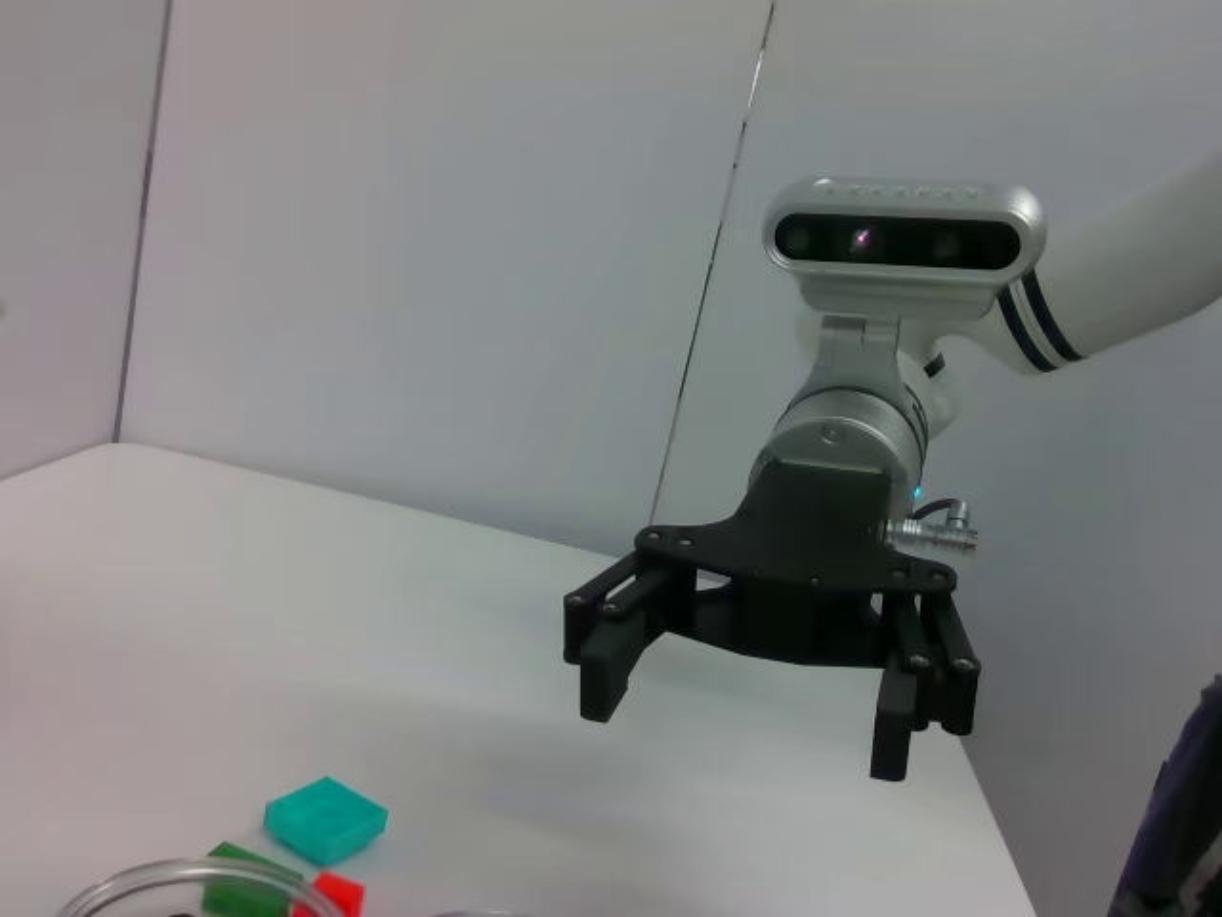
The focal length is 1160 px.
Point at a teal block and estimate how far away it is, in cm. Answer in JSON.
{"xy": [325, 820], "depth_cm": 42.1}
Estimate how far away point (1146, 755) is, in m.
0.867
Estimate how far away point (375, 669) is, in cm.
57.4
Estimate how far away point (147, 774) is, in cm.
44.7
